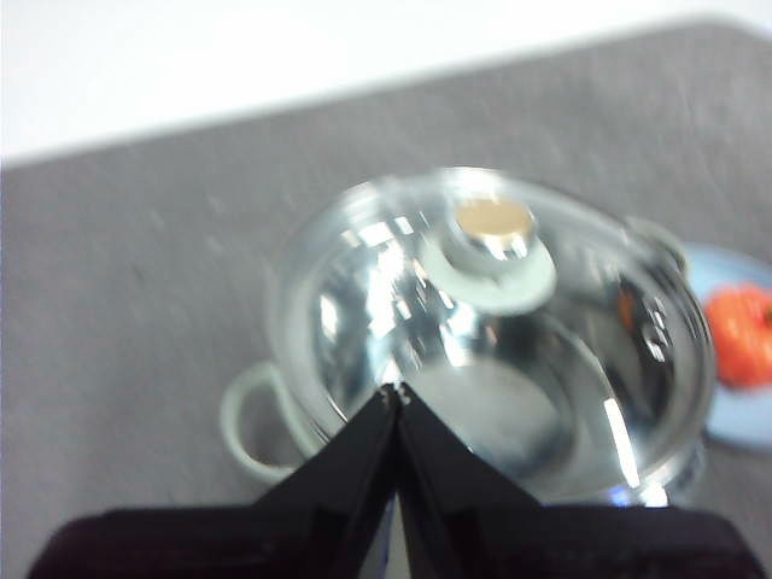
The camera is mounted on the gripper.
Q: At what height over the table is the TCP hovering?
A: The drop is 10.1 inches.
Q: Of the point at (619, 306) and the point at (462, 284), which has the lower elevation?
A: The point at (619, 306) is lower.
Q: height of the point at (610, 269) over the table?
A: It's 5.1 inches up.
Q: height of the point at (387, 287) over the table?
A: It's 4.3 inches up.
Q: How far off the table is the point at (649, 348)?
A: It's 4.6 inches up.
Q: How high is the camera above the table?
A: It's 14.4 inches up.
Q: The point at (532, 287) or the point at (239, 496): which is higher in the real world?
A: The point at (532, 287) is higher.
